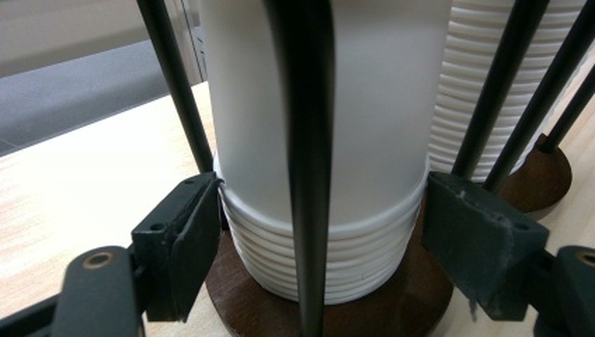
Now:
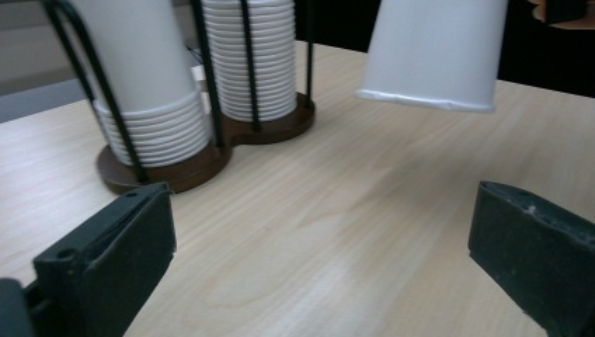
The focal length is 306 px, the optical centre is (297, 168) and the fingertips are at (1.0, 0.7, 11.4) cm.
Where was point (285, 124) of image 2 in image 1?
[531, 193]
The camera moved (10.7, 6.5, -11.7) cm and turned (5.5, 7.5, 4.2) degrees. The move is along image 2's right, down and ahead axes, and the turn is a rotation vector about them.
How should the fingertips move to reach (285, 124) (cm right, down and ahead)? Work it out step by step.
Match in image 1: (531, 193)
Lens distortion: small
Without the rotation = (531, 193) rotated by (-5.5, -7.5, -4.2) degrees = (477, 205)
Parallax in x = 477 - 285 = 192 px
Pixels from centre = 477 - 297 = 180 px
Depth = (focal length * move right - pixels from centre * move ahead) / parallax = (306 * 10.7 - 180 * (-11.7)) / 192 = (3274.2 - (-2106)) / 192 = 5380.2 / 192 = 28.0 cm
Right of the camera = (x - centre x) * depth / focal length = (285 - 297) * 28.0 / 306 = -1.1 cm
Down from the camera = (y - centre y) * depth / focal length = (124 - 168) * 28.0 / 306 = -4.0 cm
Offset = (right, down, depth) - fingertips = (-1.1, -4.0, 28.0) - (1.0, 0.7, 11.4) = (-2.1, -4.7, 16.6) cm
Between the fingers? no
